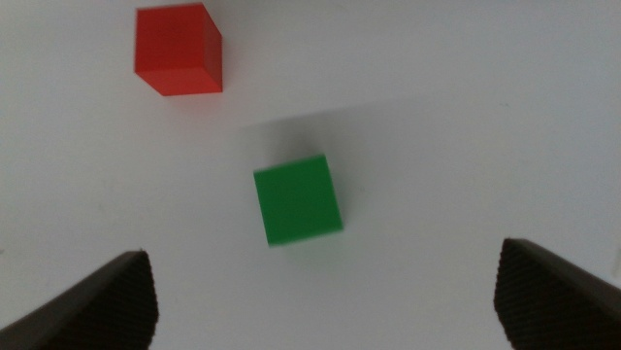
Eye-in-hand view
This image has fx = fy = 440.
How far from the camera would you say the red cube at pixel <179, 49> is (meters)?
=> 0.312
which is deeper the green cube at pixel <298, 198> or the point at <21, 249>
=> point at <21, 249>
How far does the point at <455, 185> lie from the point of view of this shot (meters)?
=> 0.322
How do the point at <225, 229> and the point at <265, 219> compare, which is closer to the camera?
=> point at <265, 219>
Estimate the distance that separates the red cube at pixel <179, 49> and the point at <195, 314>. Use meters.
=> 0.191
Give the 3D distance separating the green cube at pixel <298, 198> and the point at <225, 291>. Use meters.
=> 0.099
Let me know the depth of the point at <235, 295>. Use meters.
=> 0.322
